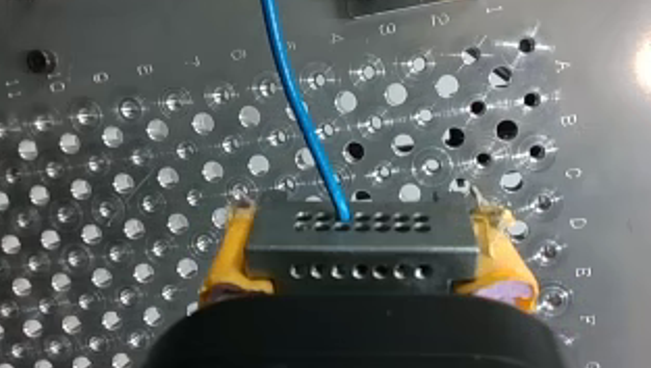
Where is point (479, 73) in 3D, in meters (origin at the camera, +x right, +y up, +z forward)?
(0.059, 0.042, 0.235)

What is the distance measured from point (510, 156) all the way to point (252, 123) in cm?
10.4

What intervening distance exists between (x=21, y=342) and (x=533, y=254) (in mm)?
235

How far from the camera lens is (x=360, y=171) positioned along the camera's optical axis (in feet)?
0.83

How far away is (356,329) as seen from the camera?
8.3 centimetres

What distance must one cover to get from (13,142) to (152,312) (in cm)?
9.5

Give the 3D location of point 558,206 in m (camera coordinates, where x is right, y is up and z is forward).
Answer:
(0.091, -0.009, 0.239)

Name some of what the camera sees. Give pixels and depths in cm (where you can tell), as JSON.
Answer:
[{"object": "blue cable", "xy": [294, 88]}, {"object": "grey connector", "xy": [358, 248], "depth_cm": 11.2}, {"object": "small bolted plate", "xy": [410, 1], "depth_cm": 23.0}]

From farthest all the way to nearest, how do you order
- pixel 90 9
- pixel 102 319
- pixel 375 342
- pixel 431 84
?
pixel 102 319 → pixel 90 9 → pixel 431 84 → pixel 375 342

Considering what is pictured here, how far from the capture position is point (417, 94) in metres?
0.24

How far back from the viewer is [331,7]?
241 mm

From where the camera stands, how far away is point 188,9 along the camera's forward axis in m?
0.25

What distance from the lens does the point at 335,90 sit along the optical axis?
247 mm

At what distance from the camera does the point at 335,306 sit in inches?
3.42

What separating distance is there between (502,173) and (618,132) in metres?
0.04

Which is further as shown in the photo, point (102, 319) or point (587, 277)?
point (102, 319)

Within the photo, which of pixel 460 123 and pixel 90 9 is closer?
pixel 460 123

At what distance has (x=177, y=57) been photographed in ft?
0.84
